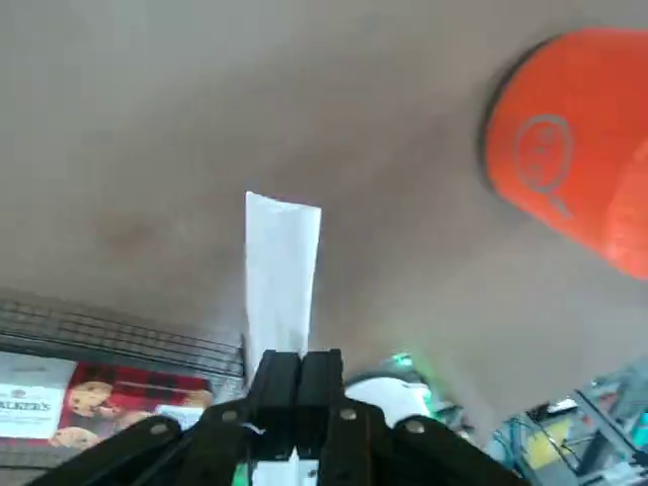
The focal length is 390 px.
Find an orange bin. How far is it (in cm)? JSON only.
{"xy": [565, 134], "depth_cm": 30.4}
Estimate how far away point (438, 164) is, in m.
0.412
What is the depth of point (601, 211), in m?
0.283
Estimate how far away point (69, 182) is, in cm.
33.7
